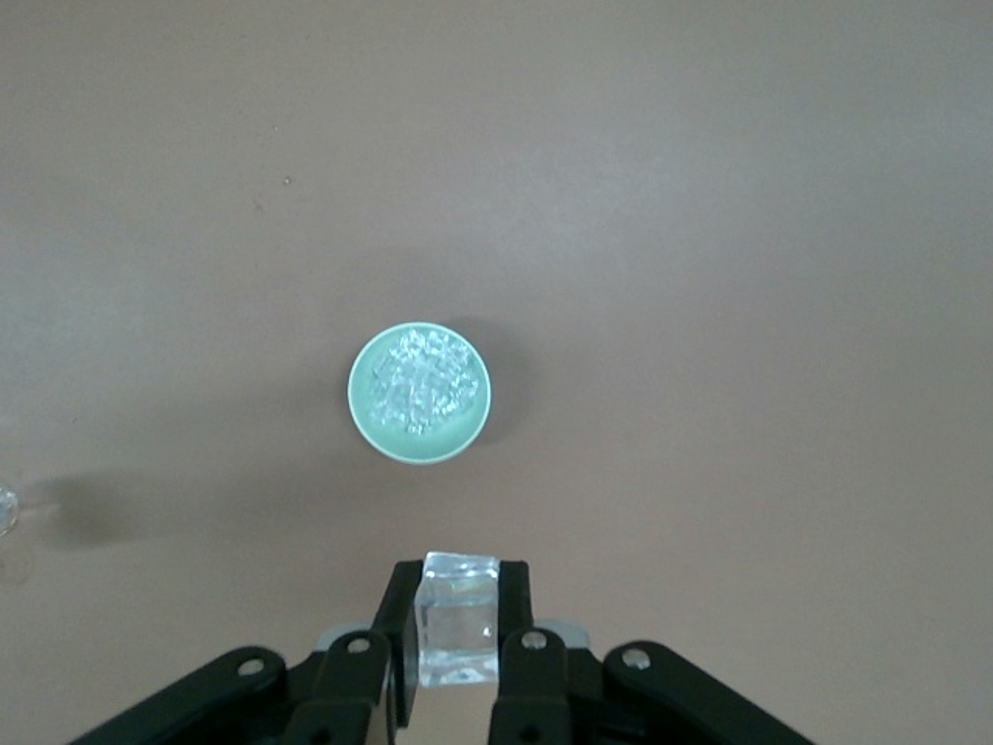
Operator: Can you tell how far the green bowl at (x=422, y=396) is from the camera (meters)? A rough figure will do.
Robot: 0.59 meters
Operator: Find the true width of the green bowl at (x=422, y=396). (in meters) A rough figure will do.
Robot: 0.14 meters
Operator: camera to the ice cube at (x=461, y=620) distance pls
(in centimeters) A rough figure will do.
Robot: 16 centimeters
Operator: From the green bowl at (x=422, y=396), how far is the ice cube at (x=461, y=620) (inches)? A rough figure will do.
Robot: 17 inches
